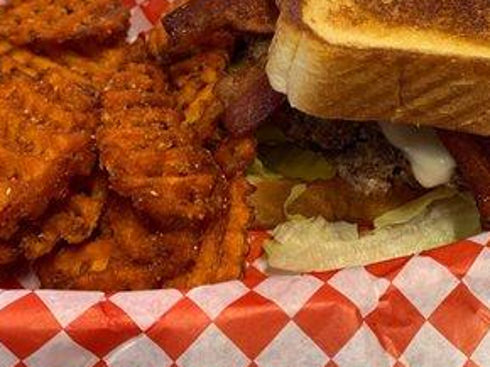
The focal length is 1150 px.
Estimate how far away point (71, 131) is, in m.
0.311
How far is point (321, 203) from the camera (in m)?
0.343
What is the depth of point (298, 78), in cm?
31.1
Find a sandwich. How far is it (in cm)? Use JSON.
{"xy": [419, 80], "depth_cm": 30.4}
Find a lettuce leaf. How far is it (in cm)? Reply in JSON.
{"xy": [377, 242], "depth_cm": 33.1}
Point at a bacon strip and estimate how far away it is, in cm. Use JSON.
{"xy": [220, 16], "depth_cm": 34.6}
